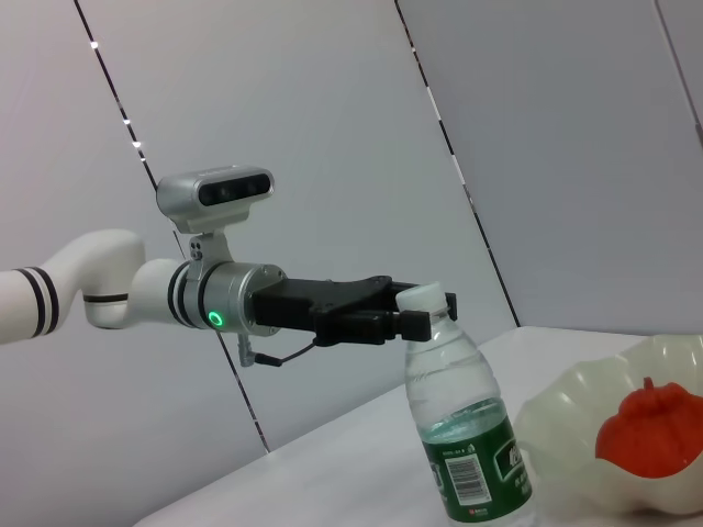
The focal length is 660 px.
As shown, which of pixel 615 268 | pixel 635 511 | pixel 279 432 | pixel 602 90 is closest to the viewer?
pixel 635 511

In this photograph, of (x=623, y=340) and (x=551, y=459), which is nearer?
(x=551, y=459)

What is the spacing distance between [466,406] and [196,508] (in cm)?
48.8

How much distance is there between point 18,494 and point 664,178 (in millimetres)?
819

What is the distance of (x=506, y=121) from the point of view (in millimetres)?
849

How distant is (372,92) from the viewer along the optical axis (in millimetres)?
960

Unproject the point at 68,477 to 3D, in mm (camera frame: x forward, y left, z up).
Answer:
(839, 363, -265)

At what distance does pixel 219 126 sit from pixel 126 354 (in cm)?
32.4

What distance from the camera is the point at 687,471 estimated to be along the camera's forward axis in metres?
0.373

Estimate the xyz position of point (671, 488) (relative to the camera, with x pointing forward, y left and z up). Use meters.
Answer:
(0.381, -0.177, -0.127)

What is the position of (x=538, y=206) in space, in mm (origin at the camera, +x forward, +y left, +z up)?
(858, -231, 75)

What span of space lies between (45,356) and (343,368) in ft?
1.264

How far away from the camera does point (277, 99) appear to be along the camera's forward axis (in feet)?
3.022

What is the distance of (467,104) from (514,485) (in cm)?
60.2

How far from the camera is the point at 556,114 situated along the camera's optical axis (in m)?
0.762

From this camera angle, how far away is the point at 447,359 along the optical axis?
442 mm

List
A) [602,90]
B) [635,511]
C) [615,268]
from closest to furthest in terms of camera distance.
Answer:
1. [635,511]
2. [602,90]
3. [615,268]

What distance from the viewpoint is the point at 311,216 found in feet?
3.062

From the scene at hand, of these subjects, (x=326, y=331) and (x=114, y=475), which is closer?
(x=326, y=331)

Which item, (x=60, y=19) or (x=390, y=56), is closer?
(x=60, y=19)

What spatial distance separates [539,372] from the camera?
30.75 inches

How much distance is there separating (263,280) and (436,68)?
550 mm

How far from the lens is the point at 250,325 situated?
1.697ft
